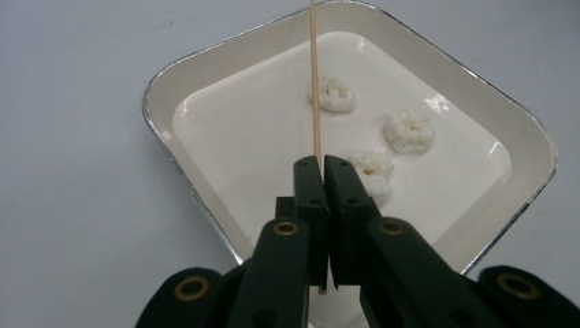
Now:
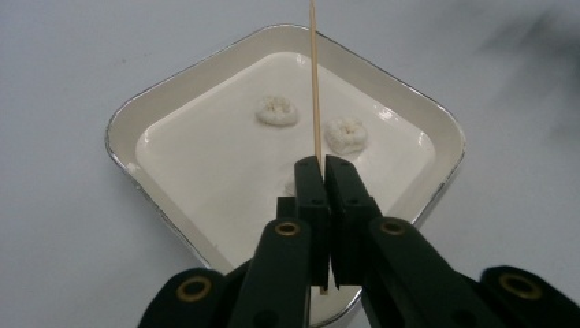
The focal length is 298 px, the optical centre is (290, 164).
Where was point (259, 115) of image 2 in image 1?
[311, 97]
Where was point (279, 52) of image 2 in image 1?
[339, 31]
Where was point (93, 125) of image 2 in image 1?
[132, 86]
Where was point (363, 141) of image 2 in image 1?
[428, 141]
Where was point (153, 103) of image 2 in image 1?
[198, 69]
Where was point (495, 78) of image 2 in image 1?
out of view
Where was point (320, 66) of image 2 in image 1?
[384, 51]
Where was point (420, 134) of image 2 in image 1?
[495, 143]
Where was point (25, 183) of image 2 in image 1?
[56, 139]
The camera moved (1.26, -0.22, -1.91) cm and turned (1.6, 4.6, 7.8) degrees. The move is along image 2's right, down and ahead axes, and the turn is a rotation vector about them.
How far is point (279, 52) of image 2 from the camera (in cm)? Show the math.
Same point in image 1: (339, 31)
Lens distortion: small
Corrected for the turn = (339, 31) rotated by (-1.6, -4.6, -7.8) degrees = (297, 38)
Disparity in x = 297 - 279 = 18 px
Pixels from centre = 297 - 290 = 7 px
Depth = (focal length * move right - pixels from centre * move ahead) / disparity = (298 * 1.26 - 7 * (-1.91)) / 18 = (375.48 - (-13.37)) / 18 = 388.85 / 18 = 21.6 cm
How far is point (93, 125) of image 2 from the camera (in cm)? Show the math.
Same point in image 1: (132, 86)
Lens distortion: small
Corrected for the turn = (132, 86) rotated by (-1.6, -4.6, -7.8) degrees = (92, 116)
Disparity in y = 116 - 125 = -9 px, too small to triangulate
Estimated depth ~ 17.4 cm
